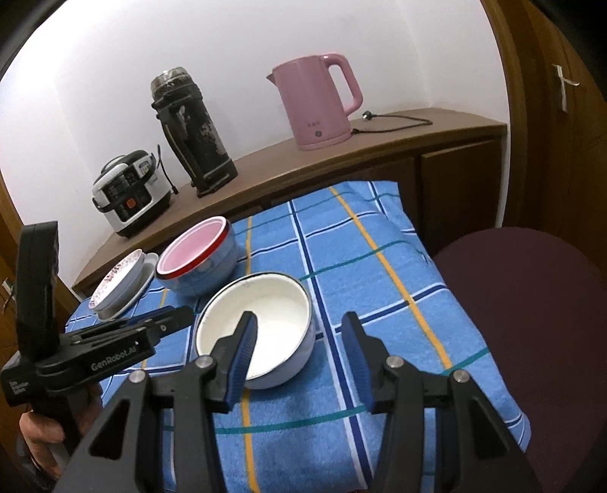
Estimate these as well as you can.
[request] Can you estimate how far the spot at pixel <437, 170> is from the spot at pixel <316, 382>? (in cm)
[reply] 50.1 centimetres
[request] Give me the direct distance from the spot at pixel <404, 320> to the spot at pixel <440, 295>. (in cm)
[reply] 4.3 centimetres
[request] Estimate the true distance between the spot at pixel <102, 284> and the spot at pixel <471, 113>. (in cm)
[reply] 115.5 centimetres
